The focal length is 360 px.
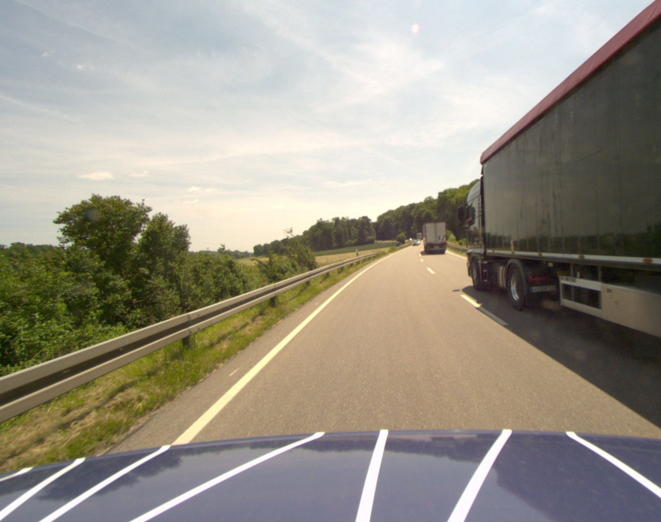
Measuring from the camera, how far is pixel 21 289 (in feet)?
32.8

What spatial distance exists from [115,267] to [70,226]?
5.32ft

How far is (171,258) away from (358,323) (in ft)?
31.5

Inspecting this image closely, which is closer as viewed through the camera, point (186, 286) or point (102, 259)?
point (102, 259)

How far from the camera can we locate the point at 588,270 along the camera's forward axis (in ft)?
14.6

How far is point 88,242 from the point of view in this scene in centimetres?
1271

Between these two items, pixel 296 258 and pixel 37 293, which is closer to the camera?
pixel 37 293

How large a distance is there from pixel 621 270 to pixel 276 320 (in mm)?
6553

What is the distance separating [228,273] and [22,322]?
8.37m

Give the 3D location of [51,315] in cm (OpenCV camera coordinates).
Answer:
(-599, 117, 909)

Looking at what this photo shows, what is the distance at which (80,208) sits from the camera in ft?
43.8

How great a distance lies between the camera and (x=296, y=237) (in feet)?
94.6

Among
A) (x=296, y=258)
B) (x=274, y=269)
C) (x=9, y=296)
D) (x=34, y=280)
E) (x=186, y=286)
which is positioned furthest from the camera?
(x=296, y=258)

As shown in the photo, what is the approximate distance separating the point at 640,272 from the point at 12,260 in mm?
12576

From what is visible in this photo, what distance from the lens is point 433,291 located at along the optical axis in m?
12.1

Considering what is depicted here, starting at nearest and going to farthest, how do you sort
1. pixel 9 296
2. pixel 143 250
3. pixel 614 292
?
1. pixel 614 292
2. pixel 9 296
3. pixel 143 250

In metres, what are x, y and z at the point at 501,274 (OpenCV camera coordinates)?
(4.32, 0.35, 8.55)

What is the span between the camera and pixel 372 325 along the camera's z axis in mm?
7511

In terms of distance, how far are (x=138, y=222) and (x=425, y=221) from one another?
33.9 metres

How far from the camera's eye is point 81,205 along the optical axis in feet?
43.8

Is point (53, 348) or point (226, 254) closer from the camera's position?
point (53, 348)

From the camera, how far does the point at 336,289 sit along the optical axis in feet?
45.5

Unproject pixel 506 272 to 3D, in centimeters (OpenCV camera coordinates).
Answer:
(411, 27, 790)
